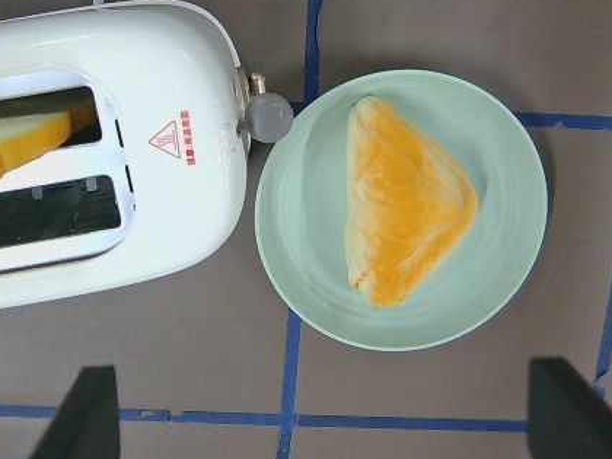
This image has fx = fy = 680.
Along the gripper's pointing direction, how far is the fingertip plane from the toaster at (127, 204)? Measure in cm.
15.7 centimeters.
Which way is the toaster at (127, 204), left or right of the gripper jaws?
Left.
